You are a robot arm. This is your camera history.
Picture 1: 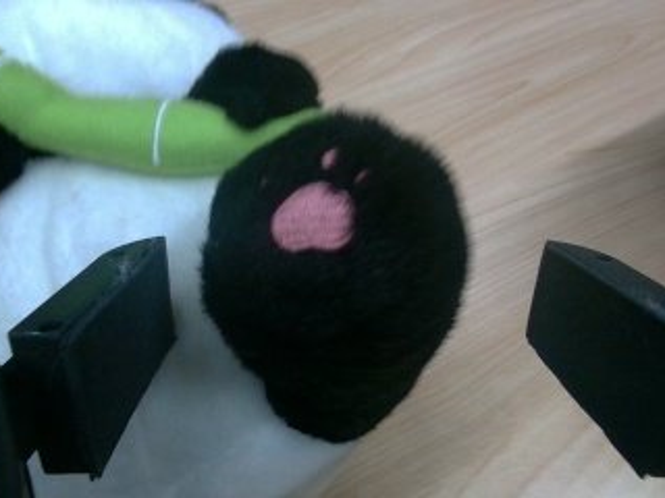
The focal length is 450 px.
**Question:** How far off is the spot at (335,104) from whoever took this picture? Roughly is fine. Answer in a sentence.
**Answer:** It's roughly 27 centimeters from the lens.

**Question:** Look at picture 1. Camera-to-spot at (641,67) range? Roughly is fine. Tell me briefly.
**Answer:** Roughly 29 centimeters.

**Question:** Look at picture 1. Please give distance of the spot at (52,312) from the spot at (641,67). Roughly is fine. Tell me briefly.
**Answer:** Straight line: 35 centimeters.

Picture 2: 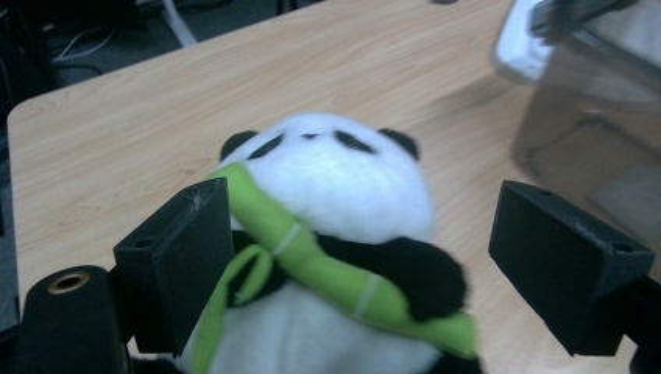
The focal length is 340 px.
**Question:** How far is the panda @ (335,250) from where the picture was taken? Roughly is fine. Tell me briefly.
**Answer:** About 16 centimeters.

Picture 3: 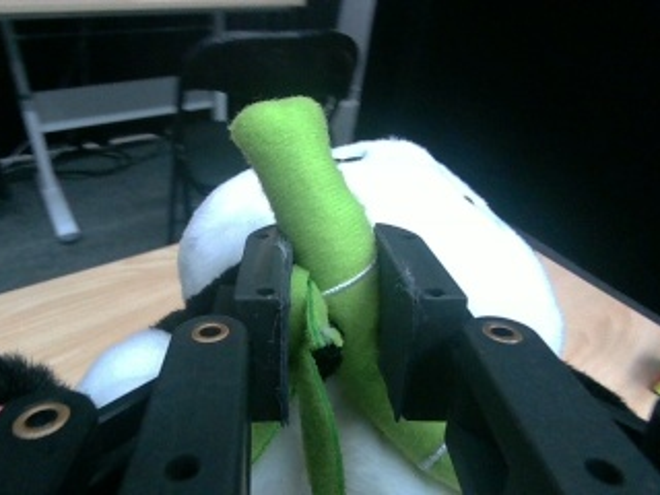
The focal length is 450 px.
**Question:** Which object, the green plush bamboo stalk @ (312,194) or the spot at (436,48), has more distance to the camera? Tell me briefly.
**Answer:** The spot at (436,48), by depth.

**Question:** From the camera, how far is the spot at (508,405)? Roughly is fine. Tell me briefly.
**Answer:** Roughly 6 centimeters from the viewpoint.

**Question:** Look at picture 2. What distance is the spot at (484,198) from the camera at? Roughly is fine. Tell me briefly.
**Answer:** 28 centimeters.

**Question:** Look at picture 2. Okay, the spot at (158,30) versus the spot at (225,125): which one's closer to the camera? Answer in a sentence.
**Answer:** The spot at (225,125) is closer.

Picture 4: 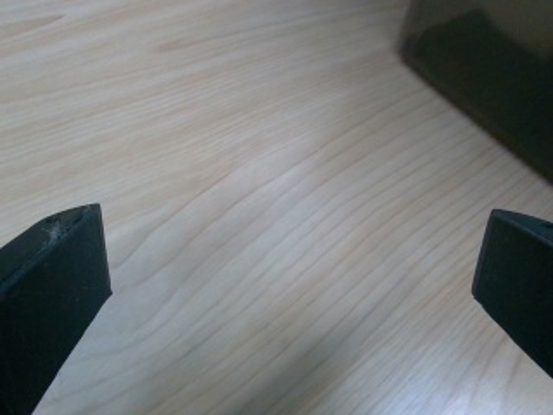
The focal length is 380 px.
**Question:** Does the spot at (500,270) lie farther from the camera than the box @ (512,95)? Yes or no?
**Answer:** No

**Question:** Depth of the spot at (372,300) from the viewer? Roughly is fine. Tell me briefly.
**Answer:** Depth: 14 centimeters.

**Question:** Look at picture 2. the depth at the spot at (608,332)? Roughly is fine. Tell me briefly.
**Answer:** Somewhere near 7 centimeters.

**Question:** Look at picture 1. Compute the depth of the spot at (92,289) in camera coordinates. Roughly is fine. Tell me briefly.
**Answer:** About 7 centimeters from the camera.

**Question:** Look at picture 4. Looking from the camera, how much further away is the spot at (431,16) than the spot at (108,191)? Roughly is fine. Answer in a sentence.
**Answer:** It's 5 centimeters deeper.

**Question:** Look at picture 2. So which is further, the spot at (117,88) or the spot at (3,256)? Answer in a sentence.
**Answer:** That would be the spot at (3,256).

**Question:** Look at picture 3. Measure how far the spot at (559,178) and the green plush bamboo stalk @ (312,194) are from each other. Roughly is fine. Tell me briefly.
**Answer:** Just about 108 centimeters.

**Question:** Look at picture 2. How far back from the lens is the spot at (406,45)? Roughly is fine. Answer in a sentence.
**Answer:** That's 41 centimeters.

